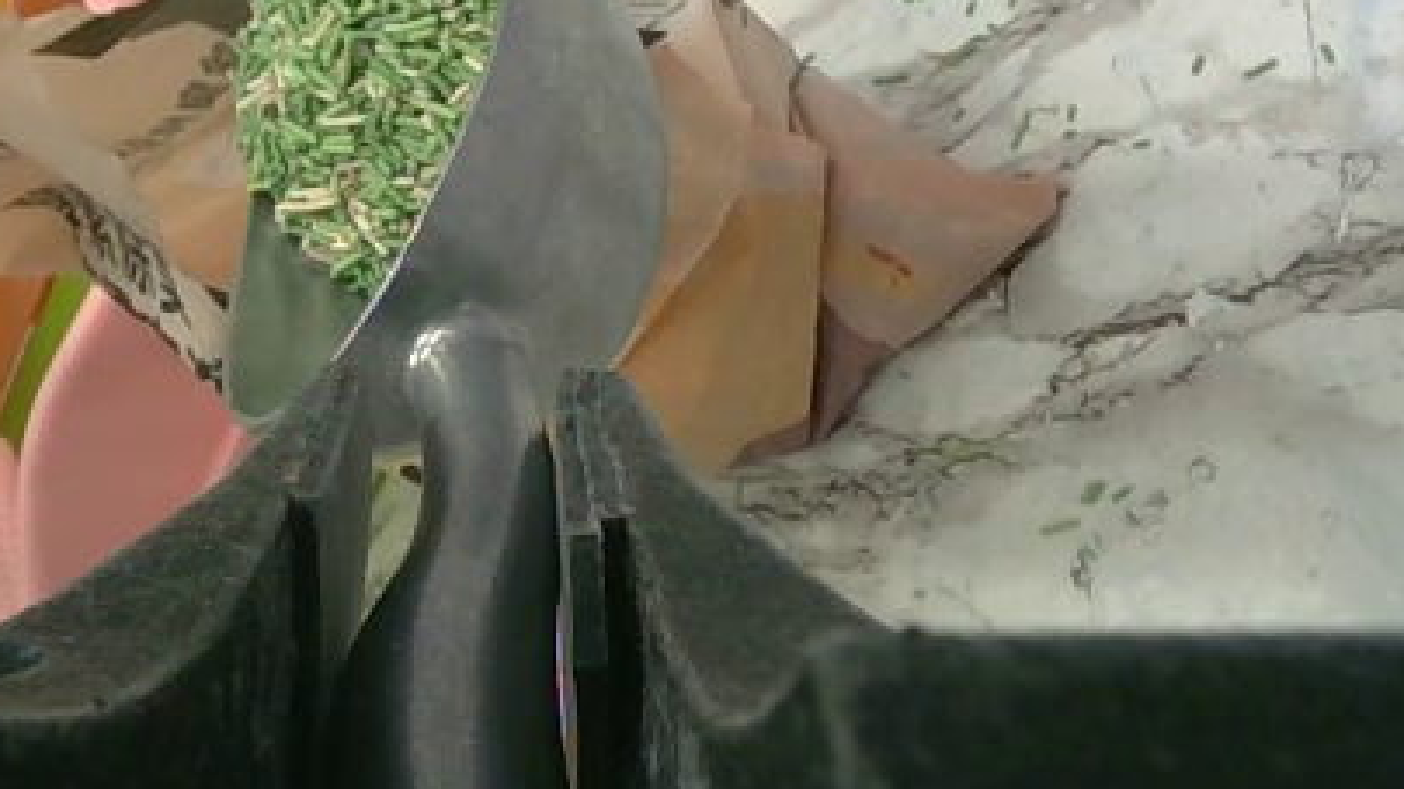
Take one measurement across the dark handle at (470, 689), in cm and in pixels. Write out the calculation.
Physical size ≈ 1.7 cm
Edge pixels: (336, 706), (554, 680)
Apparent size = √((554 − 336)² + (706 − 680)²) = 220 px
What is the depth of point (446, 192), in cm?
15.8
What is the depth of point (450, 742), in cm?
9.9
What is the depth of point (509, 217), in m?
0.16
